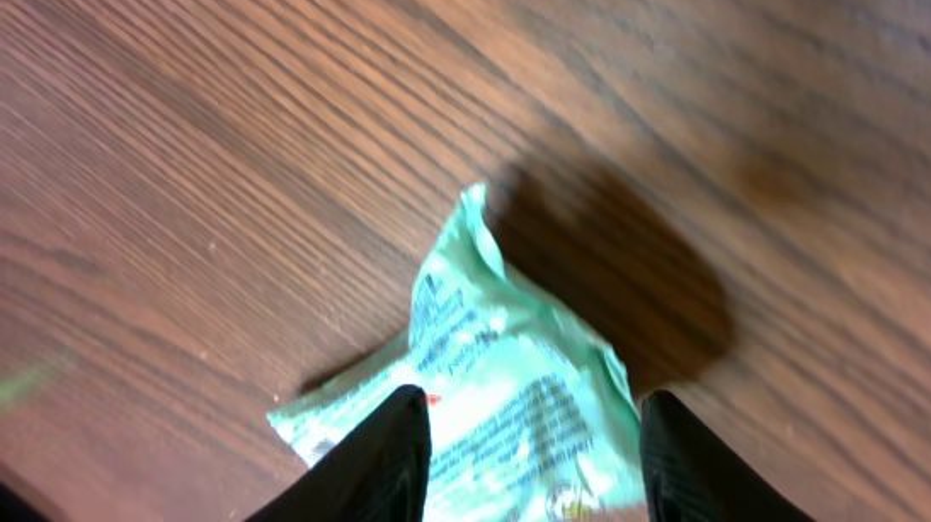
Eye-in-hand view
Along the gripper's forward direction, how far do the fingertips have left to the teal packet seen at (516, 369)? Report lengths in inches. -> 1.0
